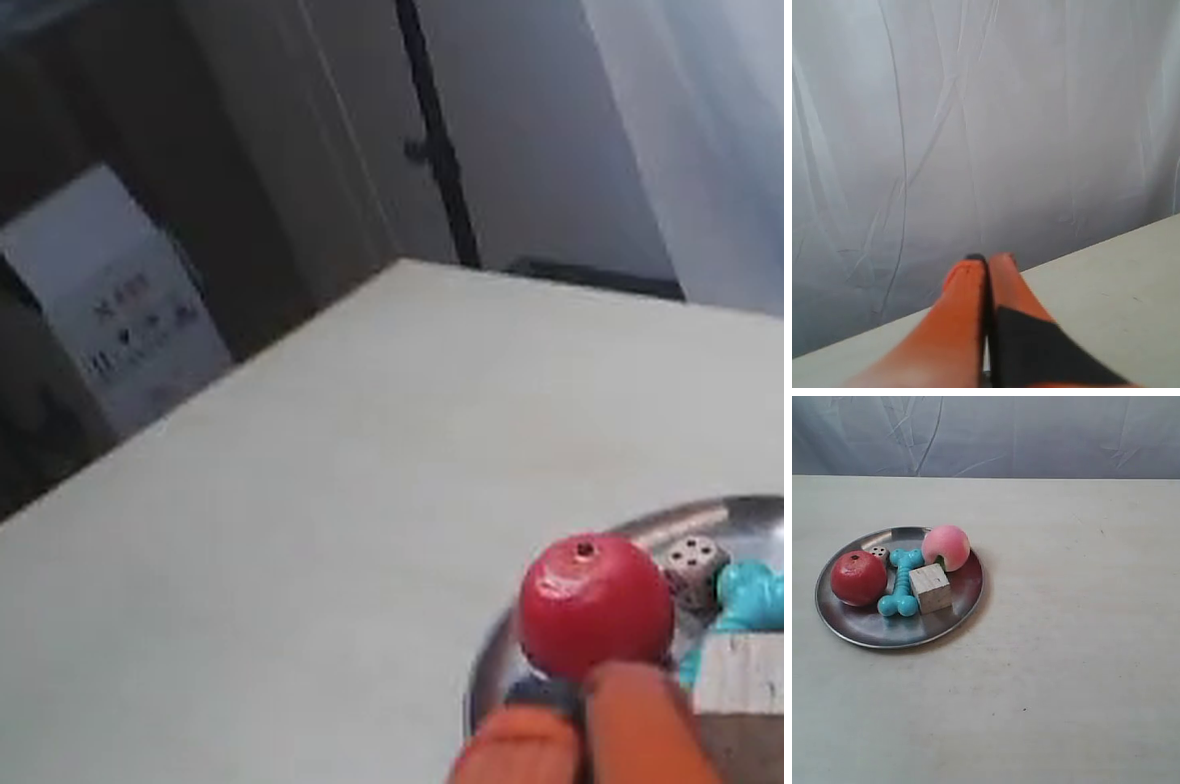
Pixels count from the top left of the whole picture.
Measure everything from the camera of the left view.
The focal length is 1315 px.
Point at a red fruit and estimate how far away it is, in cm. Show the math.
Pixel: (596, 603)
Endpoints: (517, 620), (668, 586)
Apparent size = sqrt((668 - 517)^2 + (620 - 586)^2) = 155 px
Real size ≈ 7.9 cm
Distance = focal length * real size / apparent size = 1315 * 7.9 / 155 = 67.0 cm
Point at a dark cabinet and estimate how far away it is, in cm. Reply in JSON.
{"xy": [143, 135], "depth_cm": 192.7}
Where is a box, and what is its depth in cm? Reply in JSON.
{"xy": [116, 306], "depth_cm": 182.3}
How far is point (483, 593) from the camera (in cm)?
78.8
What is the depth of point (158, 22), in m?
1.929
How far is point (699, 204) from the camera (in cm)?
120.5
